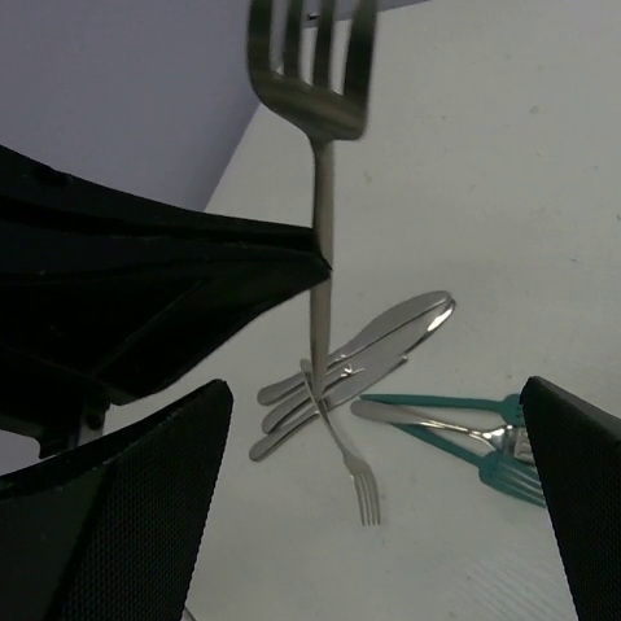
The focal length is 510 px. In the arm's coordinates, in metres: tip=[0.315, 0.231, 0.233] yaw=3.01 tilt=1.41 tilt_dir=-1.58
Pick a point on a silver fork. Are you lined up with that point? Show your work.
Silver fork: at (362, 473)
Where the gripper would land, going straight down: (596, 487)
Gap right in the picture ≈ -0.177 m
Gap up in the picture ≈ 0.029 m
Picture right, in the arm's axes = (cos(yaw), sin(yaw)) = (cos(3.01), sin(3.01)) = (-0.991, 0.131)
Picture up, in the arm's axes = (-sin(yaw), cos(yaw)) = (-0.131, -0.991)
Move = gap right × picture right + gap up × picture up = -0.177 × (-0.991, 0.131) + 0.029 × (-0.131, -0.991) = (0.172, -0.052) m
Target = tip + move = (0.315, 0.231) + (0.172, -0.052) = (0.487, 0.179) m
Distance to move = √(0.172² + (-0.052)²) = 0.180 m
Lined up (within 0.02 m)? 0.180 ≥ 0.02, so no
